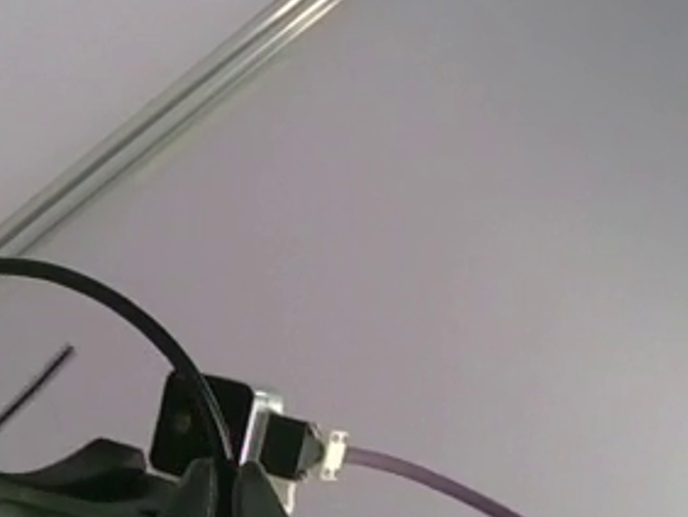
### Depth estimate for pixel x=530, y=147, please. No need to be exact.
895 mm.

### Tell me how far into the scene pixel x=503, y=59 sits, measured from the camera. No need to be exact.
918 mm.

### What depth would a depth sensor at the camera report for pixel x=586, y=64? No need to be exact.
907 mm.

### Looking at this photo, what's the depth of pixel x=362, y=486? No need to be exact.
835 mm.

### distance camera pixel x=518, y=184
No need to be exact.
887 mm.

### So how far is pixel x=530, y=147 from pixel x=503, y=59? No need to be exact.
88 mm.

### how far apart pixel x=362, y=486 and pixel x=467, y=23
No need to be exact.
439 mm.

